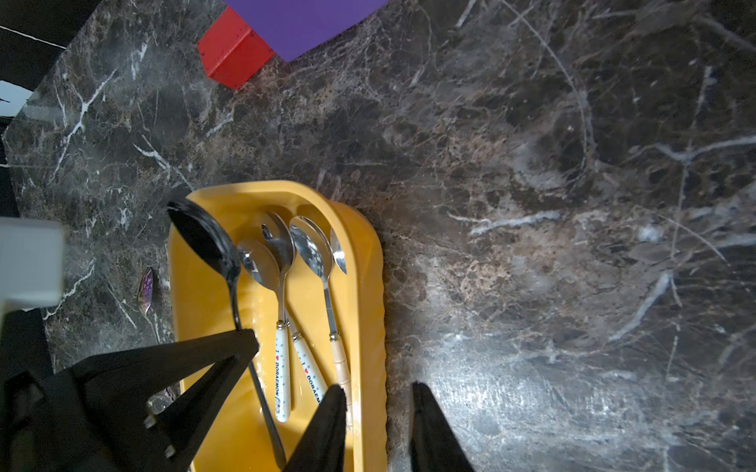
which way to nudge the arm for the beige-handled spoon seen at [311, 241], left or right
Left.
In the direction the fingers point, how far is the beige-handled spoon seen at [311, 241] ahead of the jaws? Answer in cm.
11.1 centimeters.
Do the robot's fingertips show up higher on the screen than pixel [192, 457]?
Yes.
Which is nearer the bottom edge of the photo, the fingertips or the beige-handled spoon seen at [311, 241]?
The fingertips.
